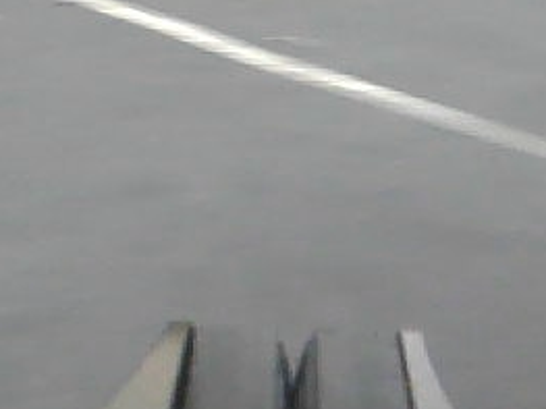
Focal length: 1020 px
**Range to the spot at pixel (441, 262)? In cm, please. Answer in JSON.**
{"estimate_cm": 48.3}

**Note to self: check how much farther the spot at pixel (370, 258) is from the camera than the spot at pixel (40, 378). In cm, please. Answer in JSON.**
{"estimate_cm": 10.3}

**What depth does the camera see the spot at pixel (287, 368) at? In cm, please. Answer in JSON.**
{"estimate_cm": 12.7}

**Estimate the distance between the camera and the spot at pixel (258, 113). In cm, please. Answer in JSON.**
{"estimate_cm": 68.0}

**How far from the camera would you say the spot at pixel (196, 322) is? In cm, please. Answer in JSON.**
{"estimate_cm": 42.4}

**Determine whether the spot at pixel (131, 162) is located at a distance greater than 80 centimetres from the camera. Answer in JSON.**
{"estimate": false}

**Can you estimate how far the spot at pixel (370, 258) is from the spot at pixel (40, 378)? In cm, please. Answer in JSON.**
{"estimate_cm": 17.3}

